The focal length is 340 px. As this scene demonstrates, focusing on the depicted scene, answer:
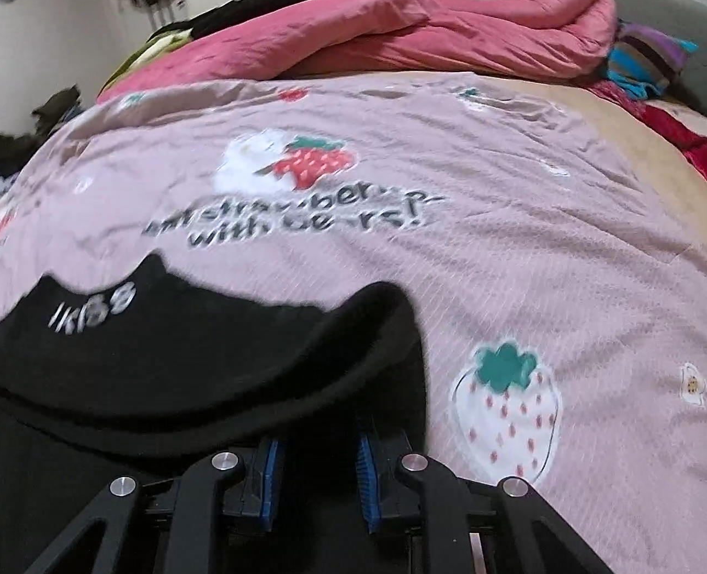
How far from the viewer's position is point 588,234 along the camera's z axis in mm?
204

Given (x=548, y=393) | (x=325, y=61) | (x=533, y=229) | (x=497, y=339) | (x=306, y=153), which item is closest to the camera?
(x=548, y=393)

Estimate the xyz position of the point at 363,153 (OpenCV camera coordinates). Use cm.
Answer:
(1.2, -13.1, 31.0)

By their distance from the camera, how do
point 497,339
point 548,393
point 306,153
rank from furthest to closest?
point 306,153
point 497,339
point 548,393

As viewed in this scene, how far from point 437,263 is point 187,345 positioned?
0.496 feet

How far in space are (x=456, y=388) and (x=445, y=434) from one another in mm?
24

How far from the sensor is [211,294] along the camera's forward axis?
0.184m

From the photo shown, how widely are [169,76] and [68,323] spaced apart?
60.9 cm

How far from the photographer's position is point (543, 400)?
139 millimetres

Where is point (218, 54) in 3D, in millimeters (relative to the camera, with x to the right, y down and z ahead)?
(-252, -476, 515)

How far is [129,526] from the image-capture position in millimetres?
42

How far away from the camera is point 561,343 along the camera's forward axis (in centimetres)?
15.7

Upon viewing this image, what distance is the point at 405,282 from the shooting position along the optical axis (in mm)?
191

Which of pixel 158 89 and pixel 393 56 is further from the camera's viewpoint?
pixel 393 56

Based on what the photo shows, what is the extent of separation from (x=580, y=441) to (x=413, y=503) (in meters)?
0.114

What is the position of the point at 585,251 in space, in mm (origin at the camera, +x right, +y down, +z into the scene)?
(164, -28, 194)

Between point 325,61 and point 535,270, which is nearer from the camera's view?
point 535,270

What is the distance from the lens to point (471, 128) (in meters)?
0.345

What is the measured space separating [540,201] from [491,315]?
0.436 ft

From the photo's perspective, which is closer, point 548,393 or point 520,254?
point 548,393

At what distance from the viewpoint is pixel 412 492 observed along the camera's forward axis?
0.068 meters

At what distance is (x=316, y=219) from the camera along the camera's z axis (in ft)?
0.785

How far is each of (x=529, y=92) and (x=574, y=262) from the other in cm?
59.1
